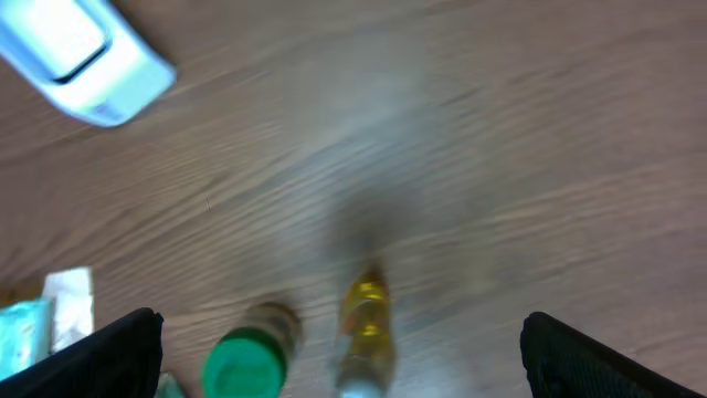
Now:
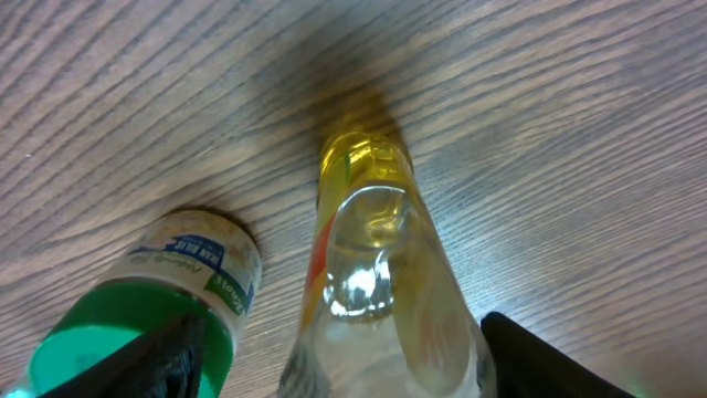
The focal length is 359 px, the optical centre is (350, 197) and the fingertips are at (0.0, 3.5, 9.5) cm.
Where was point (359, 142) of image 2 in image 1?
[365, 283]
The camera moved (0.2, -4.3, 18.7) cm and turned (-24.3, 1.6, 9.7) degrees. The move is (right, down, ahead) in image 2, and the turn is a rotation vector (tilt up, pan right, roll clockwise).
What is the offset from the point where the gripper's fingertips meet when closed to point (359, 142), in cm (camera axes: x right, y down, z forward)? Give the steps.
Match in image 1: (365, 283)
Lens distortion: small, but there's too little parallax to triangulate reliably
Depth ~ 16.8 cm
Right of the camera = (x - centre x) * depth / focal length = (359 - 350) * 16.8 / 359 = 0.4 cm
Down from the camera = (y - centre y) * depth / focal length = (142 - 197) * 16.8 / 359 = -2.6 cm
Offset = (right, down, depth) - fingertips = (0.4, -2.6, 16.8) - (0.0, 3.5, 9.5) = (0.4, -6.1, 7.3) cm
Is that point where the fingertips would close? no
